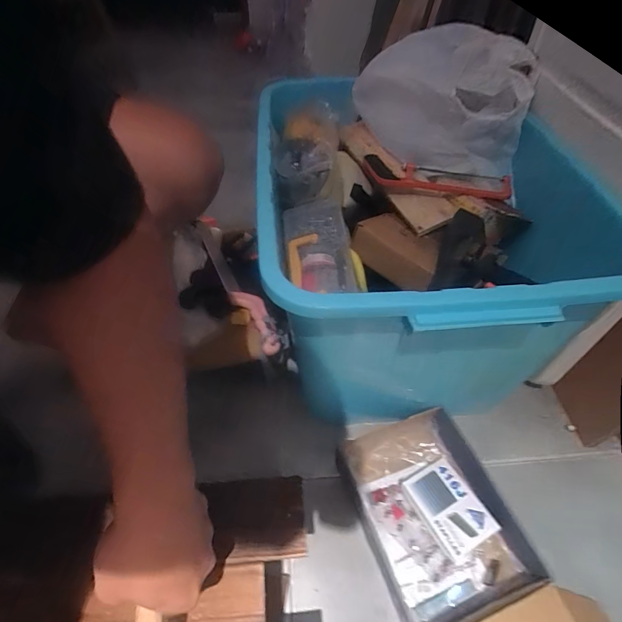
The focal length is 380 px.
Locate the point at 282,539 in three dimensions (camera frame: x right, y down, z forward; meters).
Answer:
(-0.030, 0.245, 0.411)

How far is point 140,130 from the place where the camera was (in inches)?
18.06

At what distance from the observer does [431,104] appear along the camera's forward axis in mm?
589

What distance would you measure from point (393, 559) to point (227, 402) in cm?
34.7

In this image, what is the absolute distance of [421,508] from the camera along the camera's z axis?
0.564 metres

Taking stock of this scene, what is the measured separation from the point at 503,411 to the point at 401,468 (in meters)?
0.218

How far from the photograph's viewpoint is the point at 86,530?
16.12 inches

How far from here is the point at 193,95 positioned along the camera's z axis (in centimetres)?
122.3

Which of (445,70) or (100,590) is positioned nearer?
(100,590)

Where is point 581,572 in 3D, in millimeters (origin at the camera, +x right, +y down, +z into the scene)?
(393, 381, 558)

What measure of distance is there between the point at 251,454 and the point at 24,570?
1.039 ft

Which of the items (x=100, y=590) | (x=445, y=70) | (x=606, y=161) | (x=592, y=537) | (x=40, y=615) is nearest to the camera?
(x=100, y=590)

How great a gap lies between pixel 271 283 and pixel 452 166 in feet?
1.417

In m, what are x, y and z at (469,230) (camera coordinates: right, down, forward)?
(0.223, -0.113, 0.538)

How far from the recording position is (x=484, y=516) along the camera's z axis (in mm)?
550

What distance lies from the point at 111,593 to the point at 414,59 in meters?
0.818

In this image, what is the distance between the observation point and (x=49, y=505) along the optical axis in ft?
1.361

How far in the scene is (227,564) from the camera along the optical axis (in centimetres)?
39.8

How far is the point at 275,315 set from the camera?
714 millimetres

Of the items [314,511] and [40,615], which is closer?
[40,615]

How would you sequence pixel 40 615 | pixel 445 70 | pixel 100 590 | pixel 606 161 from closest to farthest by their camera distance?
1. pixel 100 590
2. pixel 40 615
3. pixel 606 161
4. pixel 445 70

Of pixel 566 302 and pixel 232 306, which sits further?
pixel 232 306

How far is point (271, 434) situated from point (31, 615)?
1.179ft
